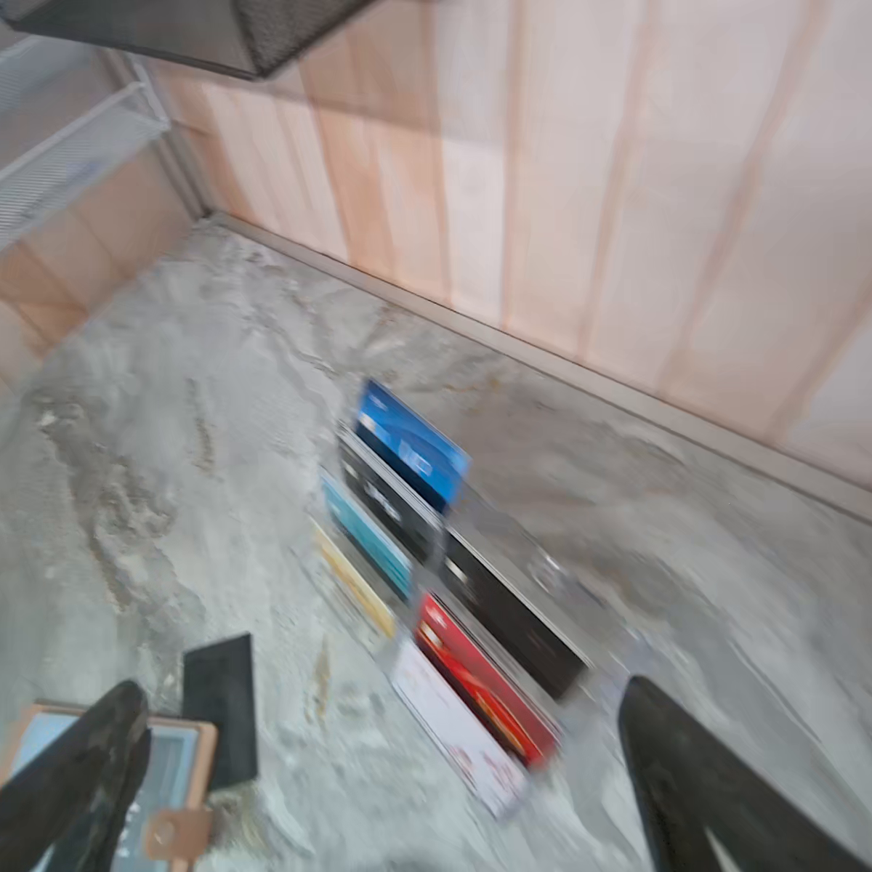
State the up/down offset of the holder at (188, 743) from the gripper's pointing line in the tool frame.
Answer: 8.9 in down
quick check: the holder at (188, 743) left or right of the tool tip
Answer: left
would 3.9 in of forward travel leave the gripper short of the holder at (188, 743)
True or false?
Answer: true
